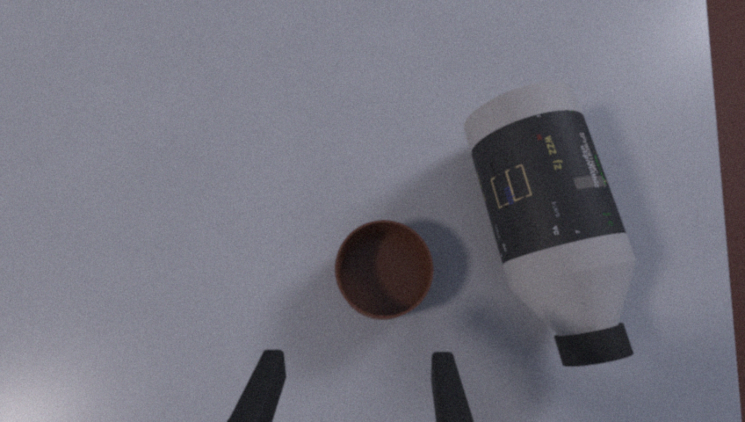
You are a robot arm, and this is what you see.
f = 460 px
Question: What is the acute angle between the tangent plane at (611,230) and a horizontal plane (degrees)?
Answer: 24°

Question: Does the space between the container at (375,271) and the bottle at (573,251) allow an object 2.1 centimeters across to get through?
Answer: yep

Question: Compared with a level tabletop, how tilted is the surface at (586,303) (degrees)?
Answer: 36°

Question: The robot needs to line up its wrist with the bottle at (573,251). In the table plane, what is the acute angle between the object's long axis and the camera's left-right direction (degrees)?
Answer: 78°

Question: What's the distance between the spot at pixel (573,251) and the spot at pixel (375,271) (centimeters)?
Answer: 9.6 centimeters

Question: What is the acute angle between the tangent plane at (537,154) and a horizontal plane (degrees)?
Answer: 21°

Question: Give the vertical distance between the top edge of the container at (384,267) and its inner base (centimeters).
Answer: 2.2 centimeters

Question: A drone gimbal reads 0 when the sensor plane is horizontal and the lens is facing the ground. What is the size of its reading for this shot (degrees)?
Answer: 15°

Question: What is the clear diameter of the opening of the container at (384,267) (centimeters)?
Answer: 4.4 centimeters

